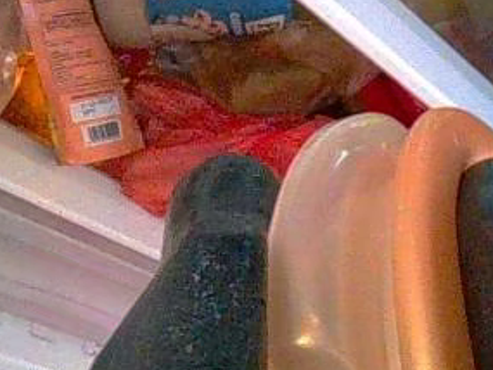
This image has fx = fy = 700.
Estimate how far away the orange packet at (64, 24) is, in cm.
36.5
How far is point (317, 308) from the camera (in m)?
0.078
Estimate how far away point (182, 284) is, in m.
0.069
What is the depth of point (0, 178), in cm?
37.3
